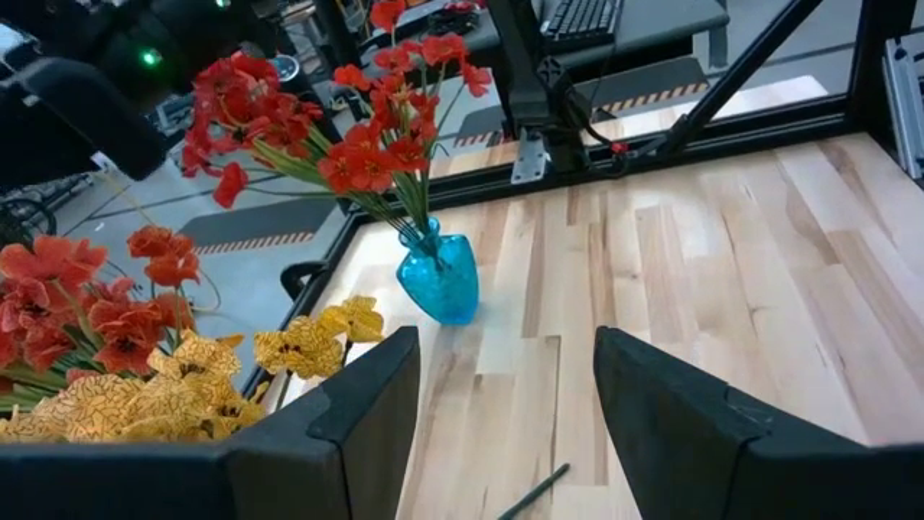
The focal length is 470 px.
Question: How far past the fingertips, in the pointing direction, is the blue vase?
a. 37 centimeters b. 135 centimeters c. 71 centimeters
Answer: a.

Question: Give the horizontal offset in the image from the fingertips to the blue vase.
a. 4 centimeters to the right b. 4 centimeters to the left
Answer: b.

